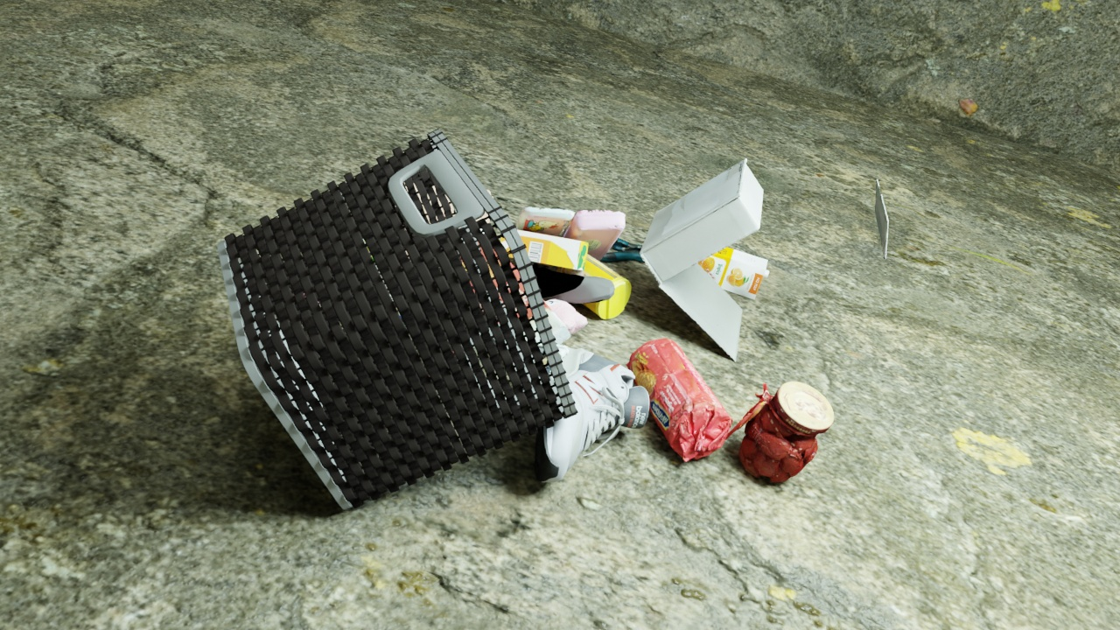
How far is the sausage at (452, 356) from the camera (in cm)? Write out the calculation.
Edges: (436, 336), (475, 380)
Physical span ≈ 7.4 cm
Span in pixels = √((475 − 436)² + (380 − 336)²) = 59 px
Focal length ≈ 800 px
Distance from the camera = focal length × physical span / span in pixels = 800 × 7.4 / 59 = 100.3 cm
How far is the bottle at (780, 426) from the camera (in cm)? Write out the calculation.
Edges: (817, 389), (749, 474)
Physical span ≈ 12.7 cm
Span in pixels = √((817 − 749)² + (474 − 389)²) = 109 px
Distance from the camera = focal length × physical span / span in pixels = 800 × 12.7 / 109 = 93.2 cm
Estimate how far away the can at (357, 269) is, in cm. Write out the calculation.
Edges: (359, 243), (387, 302)
Physical span ≈ 8.8 cm
Span in pixels = √((387 − 359)² + (302 − 243)²) = 65 px
Distance from the camera = focal length × physical span / span in pixels = 800 × 8.8 / 65 = 108.3 cm
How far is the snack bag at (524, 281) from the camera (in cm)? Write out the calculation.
Edges: (469, 220), (557, 346)
Physical span ≈ 20.5 cm
Span in pixels = √((557 − 469)² + (346 − 220)²) = 154 px
Distance from the camera = focal length × physical span / span in pixels = 800 × 20.5 / 154 = 106.5 cm
